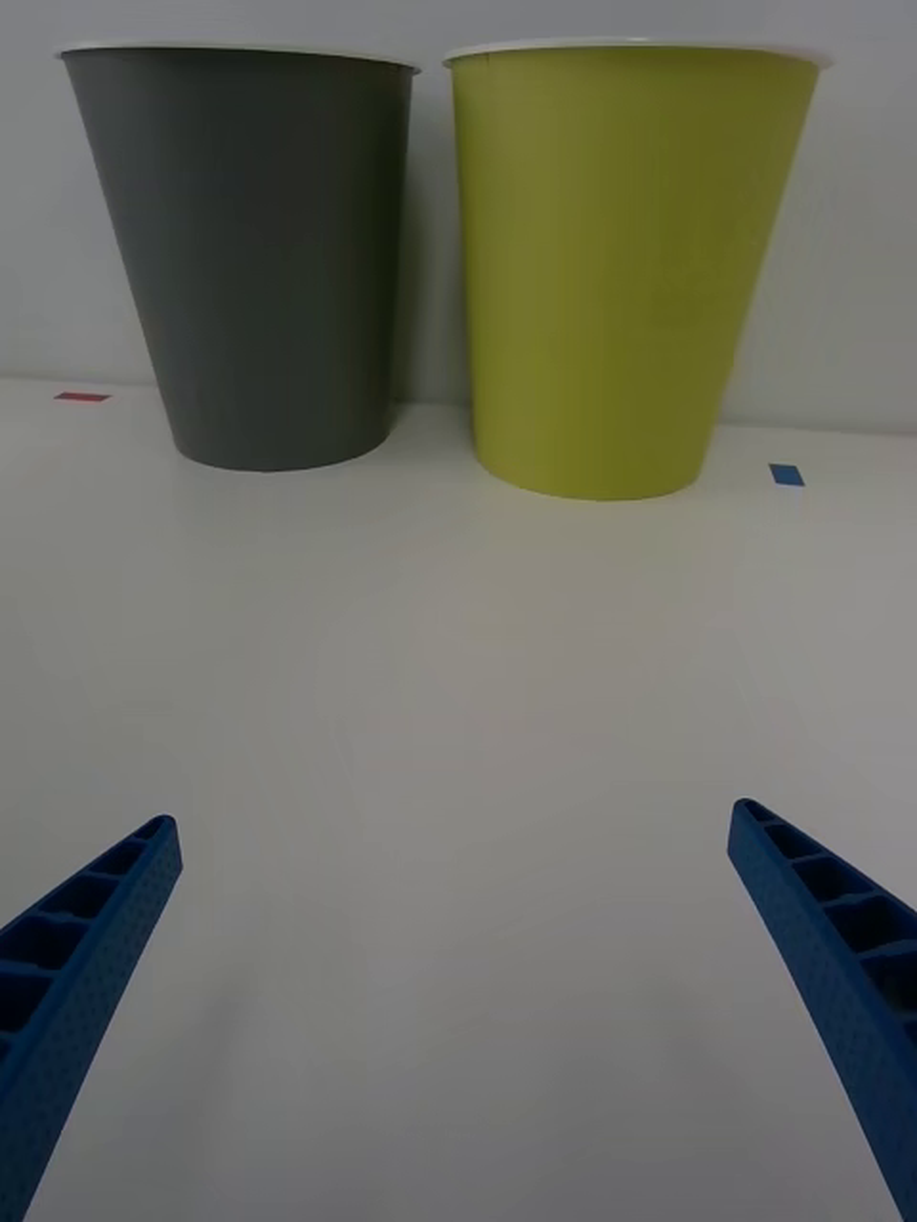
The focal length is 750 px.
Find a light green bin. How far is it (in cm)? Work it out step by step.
Location: (612, 287)
Edge pixels: (633, 44), (633, 499)
Apparent span = 499 - 44 = 455 px
Physical span ≈ 23.2 cm
Depth = focal length * physical span / apparent span = 750 * 23.2 / 455 = 38.2 cm
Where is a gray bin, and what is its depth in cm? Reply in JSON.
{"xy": [258, 268], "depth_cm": 42.4}
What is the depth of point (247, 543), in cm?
41.6
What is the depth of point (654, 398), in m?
0.43
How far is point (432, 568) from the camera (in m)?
0.40
